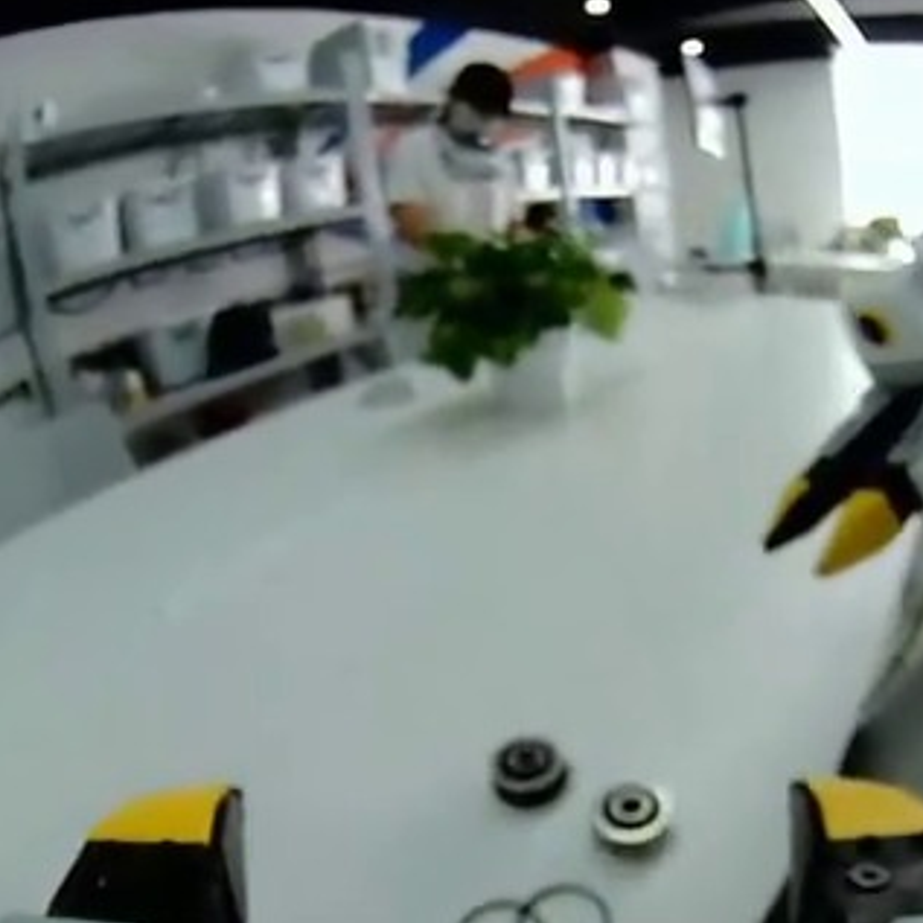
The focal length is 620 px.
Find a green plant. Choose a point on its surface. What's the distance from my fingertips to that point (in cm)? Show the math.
Where the fingertips would meet: pixel (520, 790), depth ≈ 11.6 cm
Green plant: pixel (493, 295), depth ≈ 86.6 cm
Ahead = object depth − fingertip depth = 86.6 − 11.6 = 75.0 cm
Right of the fingertips ≈ -1.8 cm
Down from the fingertips ≈ -35.7 cm
Straight-line distance = √(ahead² + right² + down²) = √(75.0² + (-1.8)² + (-35.7)²) = 83.1 cm
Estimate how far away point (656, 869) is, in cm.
26.7
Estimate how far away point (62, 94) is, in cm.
171.9
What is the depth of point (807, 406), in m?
0.838
